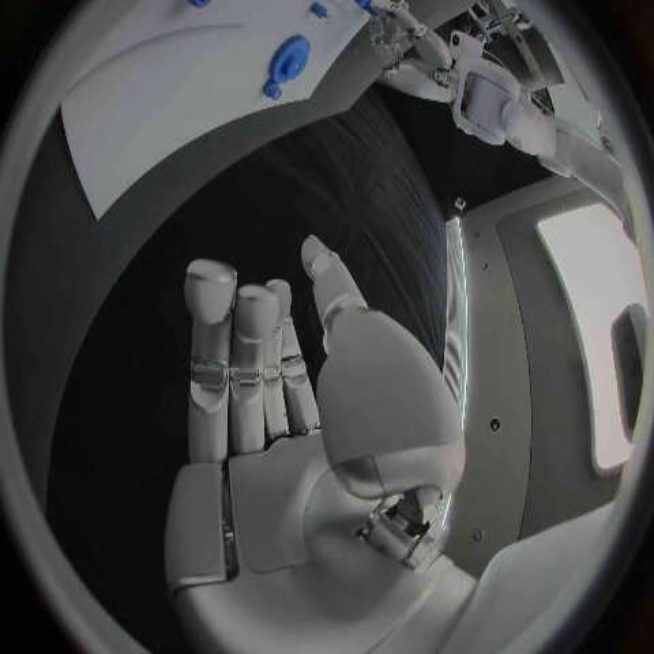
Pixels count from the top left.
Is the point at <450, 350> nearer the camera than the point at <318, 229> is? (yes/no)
No
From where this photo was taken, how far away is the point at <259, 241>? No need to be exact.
I'd say 24 inches.
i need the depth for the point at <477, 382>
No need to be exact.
The point at <477, 382> sits about 45 inches away.
